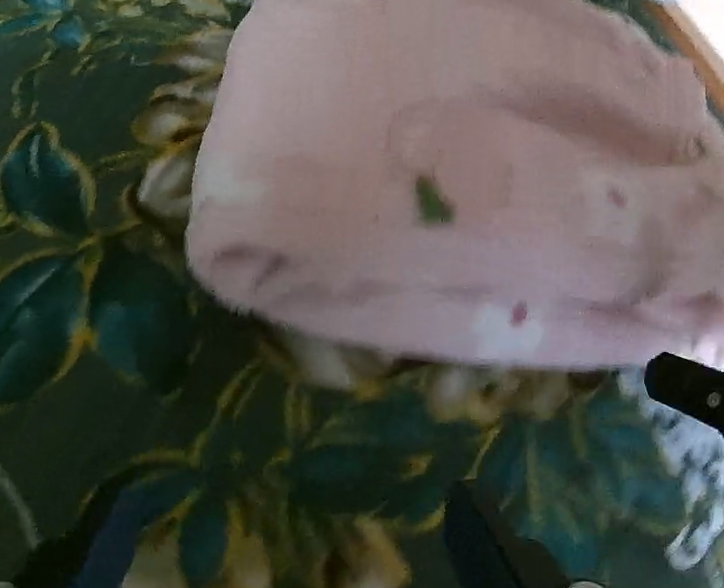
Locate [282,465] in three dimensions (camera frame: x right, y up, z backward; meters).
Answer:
(-0.028, -0.061, -0.184)

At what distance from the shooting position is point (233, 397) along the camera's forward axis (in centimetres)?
18.9

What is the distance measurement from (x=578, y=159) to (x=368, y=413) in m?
0.136

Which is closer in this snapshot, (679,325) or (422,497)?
(422,497)

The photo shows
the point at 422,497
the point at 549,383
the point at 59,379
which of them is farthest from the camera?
the point at 549,383

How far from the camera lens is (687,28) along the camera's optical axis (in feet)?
2.176

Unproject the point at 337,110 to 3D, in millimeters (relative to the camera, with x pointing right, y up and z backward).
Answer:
(-7, 61, -173)

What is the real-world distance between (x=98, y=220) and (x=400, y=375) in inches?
5.46

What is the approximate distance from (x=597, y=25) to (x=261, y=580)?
1.137 feet

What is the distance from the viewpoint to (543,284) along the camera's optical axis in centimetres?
19.4

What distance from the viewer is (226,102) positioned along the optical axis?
17.6 cm

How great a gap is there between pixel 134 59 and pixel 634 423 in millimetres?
326

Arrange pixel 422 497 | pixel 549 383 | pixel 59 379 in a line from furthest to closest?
1. pixel 549 383
2. pixel 422 497
3. pixel 59 379

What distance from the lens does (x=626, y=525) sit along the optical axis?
0.765 ft

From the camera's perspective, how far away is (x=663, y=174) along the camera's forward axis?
236 mm

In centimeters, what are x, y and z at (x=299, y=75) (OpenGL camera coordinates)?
(-1.9, 7.5, -17.4)

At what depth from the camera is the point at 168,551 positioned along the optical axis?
0.156 m

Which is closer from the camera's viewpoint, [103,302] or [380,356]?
[103,302]

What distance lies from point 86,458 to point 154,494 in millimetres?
27

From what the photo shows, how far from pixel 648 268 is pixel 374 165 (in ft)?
0.416

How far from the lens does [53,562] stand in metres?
0.070

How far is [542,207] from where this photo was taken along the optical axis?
0.187 meters
